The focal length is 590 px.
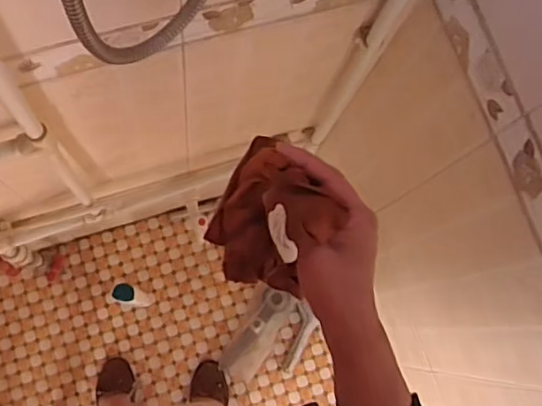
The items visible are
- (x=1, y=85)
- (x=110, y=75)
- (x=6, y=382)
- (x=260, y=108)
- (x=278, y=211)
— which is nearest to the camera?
(x=278, y=211)

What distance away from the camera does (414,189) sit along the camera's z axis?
2.875 ft

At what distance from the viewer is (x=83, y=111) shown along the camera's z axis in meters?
0.757

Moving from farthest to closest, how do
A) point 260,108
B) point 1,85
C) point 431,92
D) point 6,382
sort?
point 6,382
point 260,108
point 431,92
point 1,85

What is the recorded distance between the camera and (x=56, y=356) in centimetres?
139.5

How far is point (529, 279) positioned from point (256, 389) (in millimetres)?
871

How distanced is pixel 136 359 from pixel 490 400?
33.29 inches

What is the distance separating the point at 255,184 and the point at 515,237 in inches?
15.72

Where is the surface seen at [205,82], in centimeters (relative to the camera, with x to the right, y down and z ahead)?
(-9.0, -16.3, 79.5)

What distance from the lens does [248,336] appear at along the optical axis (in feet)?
4.721

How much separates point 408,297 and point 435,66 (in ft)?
1.453

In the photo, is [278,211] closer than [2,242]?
Yes

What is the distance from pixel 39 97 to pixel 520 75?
0.526 meters

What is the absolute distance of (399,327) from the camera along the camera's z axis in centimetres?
115.6

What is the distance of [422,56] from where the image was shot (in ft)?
2.530

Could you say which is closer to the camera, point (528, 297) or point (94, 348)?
point (528, 297)

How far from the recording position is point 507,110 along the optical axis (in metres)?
0.650

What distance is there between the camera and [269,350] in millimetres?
1434

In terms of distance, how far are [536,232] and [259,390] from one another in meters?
0.923

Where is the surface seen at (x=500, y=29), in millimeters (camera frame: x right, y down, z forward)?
(235, -179, 625)

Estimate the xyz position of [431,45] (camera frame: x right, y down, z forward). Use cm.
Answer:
(19.8, -19.5, 74.6)

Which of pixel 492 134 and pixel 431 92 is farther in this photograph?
pixel 431 92

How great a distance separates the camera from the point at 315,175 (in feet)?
1.415
